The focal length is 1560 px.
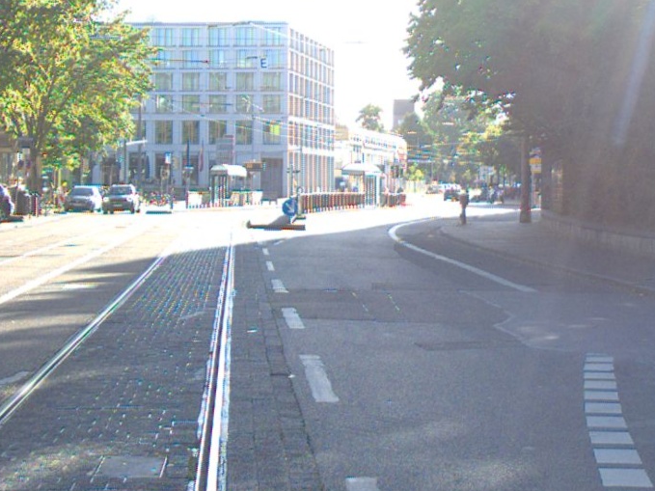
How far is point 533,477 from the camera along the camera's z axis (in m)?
8.35

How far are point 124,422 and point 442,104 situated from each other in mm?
50698

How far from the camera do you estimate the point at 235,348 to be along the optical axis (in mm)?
14563

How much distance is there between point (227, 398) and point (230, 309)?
768 centimetres

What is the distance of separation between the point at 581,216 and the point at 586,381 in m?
36.5

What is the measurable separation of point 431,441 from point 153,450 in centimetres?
168

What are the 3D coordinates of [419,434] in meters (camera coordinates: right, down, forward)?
(0.57, 1.11, 9.68)

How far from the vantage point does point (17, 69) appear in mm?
57433

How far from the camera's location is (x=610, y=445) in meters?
9.34

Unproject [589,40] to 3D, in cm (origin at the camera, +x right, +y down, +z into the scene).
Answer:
(549, -409, 3245)

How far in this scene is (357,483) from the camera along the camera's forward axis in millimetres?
8143

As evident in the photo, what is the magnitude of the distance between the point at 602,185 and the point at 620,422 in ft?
120

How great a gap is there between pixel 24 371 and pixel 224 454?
4.38 m

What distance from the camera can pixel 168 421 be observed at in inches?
403

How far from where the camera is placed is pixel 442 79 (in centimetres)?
5913

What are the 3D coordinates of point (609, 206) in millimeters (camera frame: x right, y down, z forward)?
(7819, -1034, 43124)

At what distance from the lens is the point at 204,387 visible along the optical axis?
11.8 metres

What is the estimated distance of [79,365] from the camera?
43.1 feet

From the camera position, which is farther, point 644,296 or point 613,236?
point 613,236
